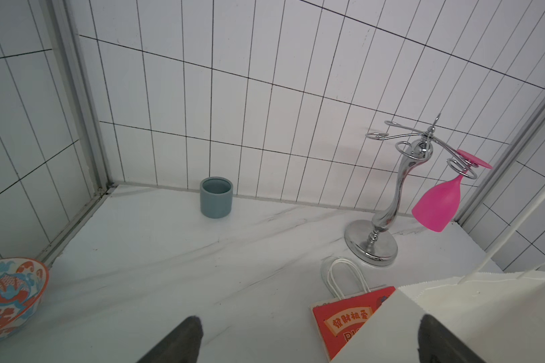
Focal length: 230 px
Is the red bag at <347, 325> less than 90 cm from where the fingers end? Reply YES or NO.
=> YES
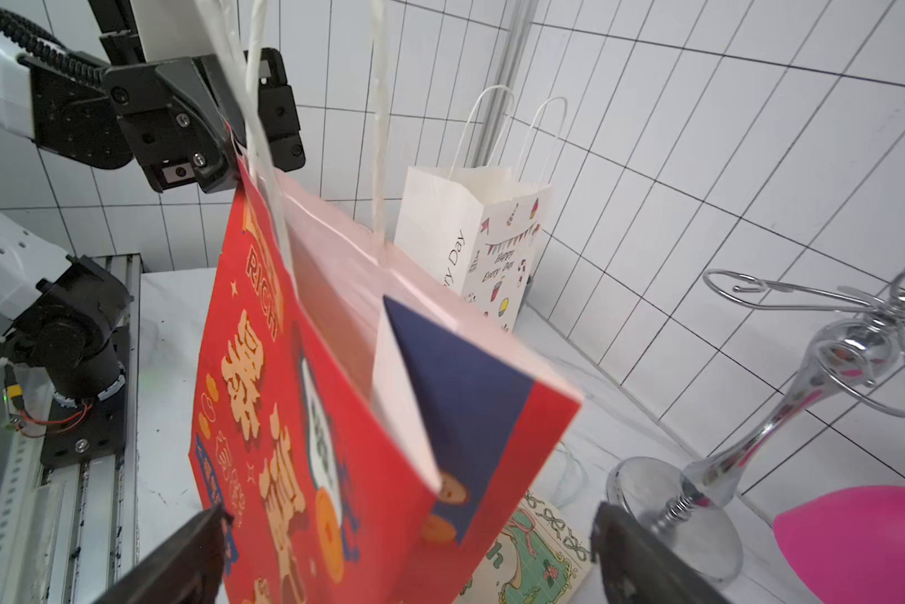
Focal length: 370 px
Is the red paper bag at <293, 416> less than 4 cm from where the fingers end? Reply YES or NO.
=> NO
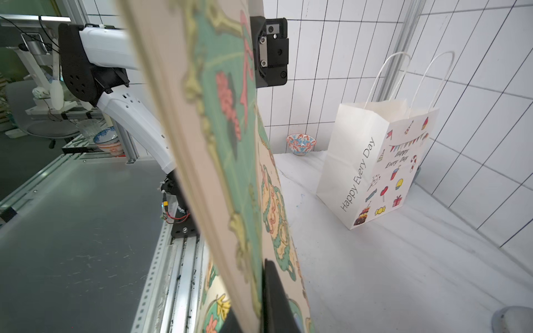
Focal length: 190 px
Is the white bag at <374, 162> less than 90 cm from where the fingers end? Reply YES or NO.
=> YES
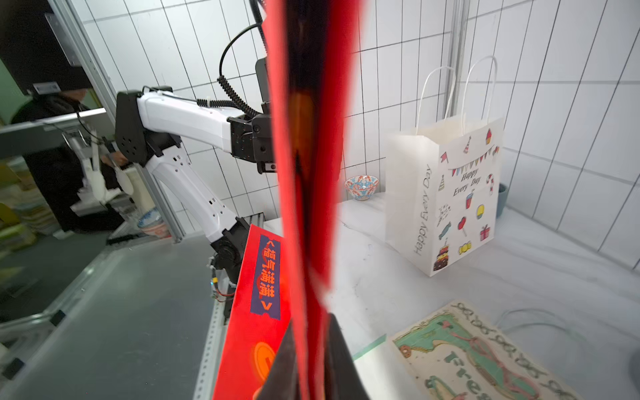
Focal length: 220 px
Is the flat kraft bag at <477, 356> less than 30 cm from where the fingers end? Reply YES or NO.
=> NO
